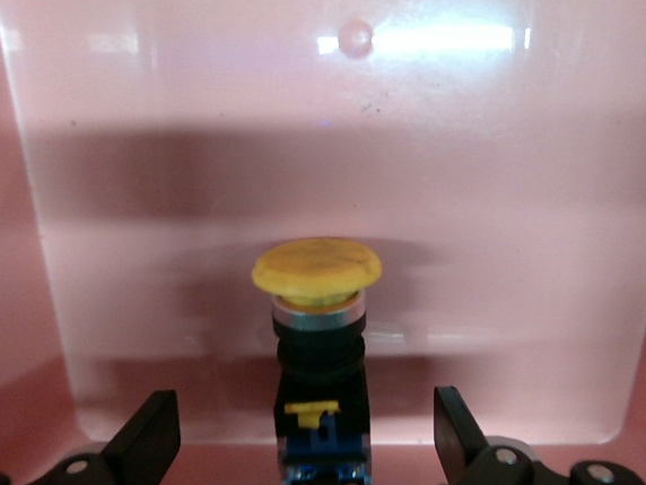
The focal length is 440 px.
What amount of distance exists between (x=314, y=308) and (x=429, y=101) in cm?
7.3

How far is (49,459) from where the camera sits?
6.42 inches

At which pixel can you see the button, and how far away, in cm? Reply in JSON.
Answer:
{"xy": [315, 360], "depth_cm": 13.6}

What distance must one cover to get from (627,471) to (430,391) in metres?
0.072

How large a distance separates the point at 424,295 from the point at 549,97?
0.075m

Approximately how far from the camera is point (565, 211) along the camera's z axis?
5.59 inches

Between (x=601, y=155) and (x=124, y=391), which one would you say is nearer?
(x=601, y=155)

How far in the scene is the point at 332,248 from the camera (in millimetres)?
144

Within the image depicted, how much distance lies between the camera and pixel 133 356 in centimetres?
16.4

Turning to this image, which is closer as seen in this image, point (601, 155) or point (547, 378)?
point (601, 155)

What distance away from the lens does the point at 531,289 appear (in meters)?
0.150

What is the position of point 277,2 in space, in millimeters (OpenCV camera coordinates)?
(-13, -70, 129)

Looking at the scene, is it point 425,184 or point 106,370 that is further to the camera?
point 106,370

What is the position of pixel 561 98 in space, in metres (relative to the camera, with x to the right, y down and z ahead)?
(0.074, -0.044, 0.133)

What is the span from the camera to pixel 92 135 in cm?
14.2

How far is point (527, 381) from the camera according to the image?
6.28 inches

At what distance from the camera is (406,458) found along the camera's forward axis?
165 mm

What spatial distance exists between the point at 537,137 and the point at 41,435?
0.658 feet
